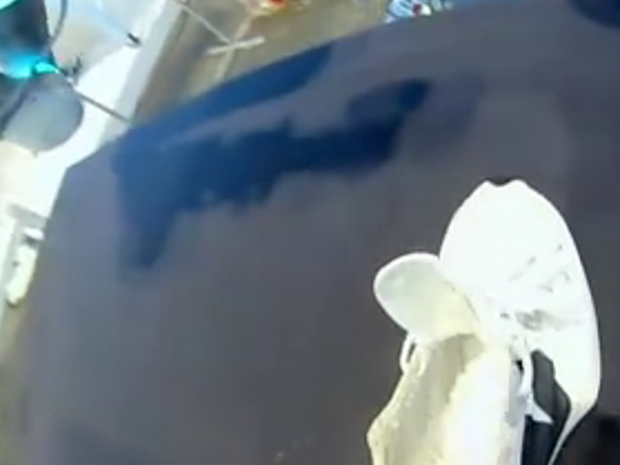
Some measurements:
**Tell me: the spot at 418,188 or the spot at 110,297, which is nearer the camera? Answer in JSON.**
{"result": "spot at 418,188"}

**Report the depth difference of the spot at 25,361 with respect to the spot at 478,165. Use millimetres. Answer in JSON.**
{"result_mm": 378}

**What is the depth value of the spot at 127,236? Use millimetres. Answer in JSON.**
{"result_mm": 636}

